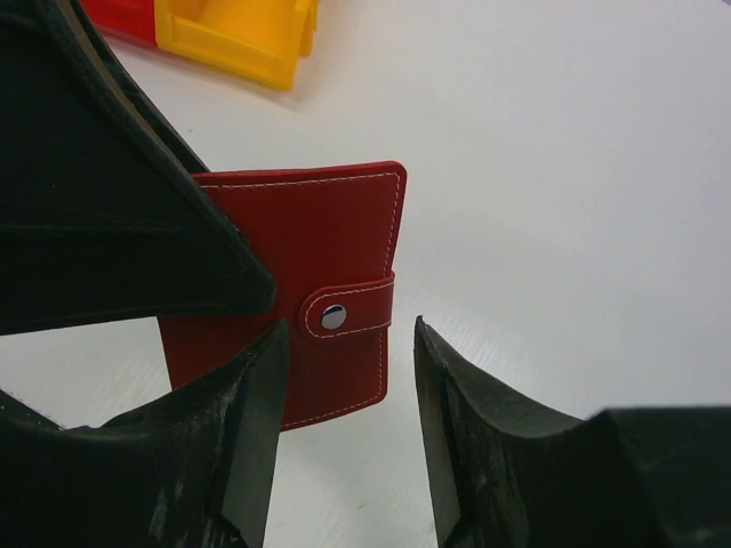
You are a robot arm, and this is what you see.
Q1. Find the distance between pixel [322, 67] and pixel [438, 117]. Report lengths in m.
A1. Roughly 0.119 m.

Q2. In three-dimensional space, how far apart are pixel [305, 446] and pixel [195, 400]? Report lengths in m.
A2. Roughly 0.305 m.

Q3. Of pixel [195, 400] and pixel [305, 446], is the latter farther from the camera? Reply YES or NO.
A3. YES.

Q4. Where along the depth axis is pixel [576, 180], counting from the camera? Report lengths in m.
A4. Roughly 0.433 m.

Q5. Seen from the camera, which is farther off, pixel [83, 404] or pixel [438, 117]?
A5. Pixel [438, 117].

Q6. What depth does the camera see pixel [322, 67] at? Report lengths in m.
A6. Roughly 0.424 m.

